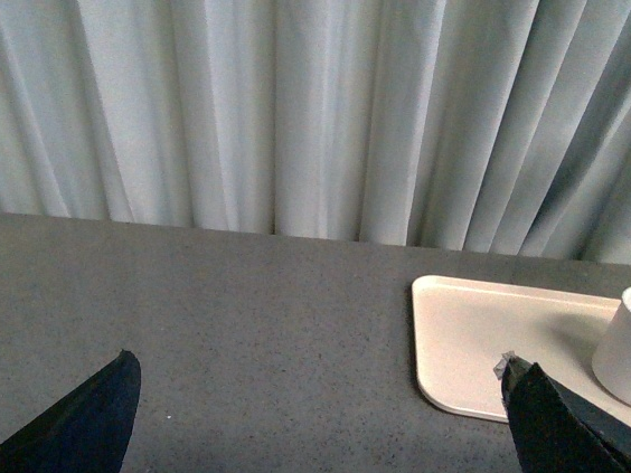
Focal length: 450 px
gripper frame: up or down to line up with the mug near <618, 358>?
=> down
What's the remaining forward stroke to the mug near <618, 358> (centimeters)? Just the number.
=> 23.3
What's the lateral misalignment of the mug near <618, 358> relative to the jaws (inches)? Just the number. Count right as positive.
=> +11.9
